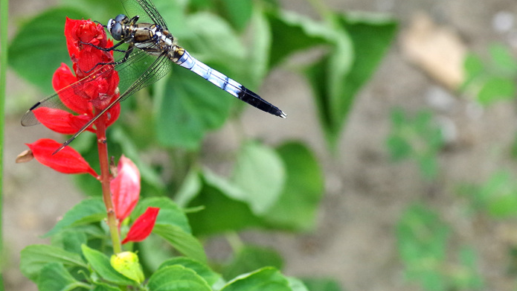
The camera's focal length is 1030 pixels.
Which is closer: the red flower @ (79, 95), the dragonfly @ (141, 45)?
the red flower
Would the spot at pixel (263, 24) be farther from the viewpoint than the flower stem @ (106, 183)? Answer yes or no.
yes
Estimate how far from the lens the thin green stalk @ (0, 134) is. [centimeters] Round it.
27cm
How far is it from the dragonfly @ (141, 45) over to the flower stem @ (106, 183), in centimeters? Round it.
7cm
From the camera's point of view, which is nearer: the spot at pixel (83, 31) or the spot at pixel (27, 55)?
the spot at pixel (83, 31)
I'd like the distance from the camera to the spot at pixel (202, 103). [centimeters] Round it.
42cm
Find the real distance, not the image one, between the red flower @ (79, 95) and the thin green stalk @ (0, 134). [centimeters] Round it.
3cm
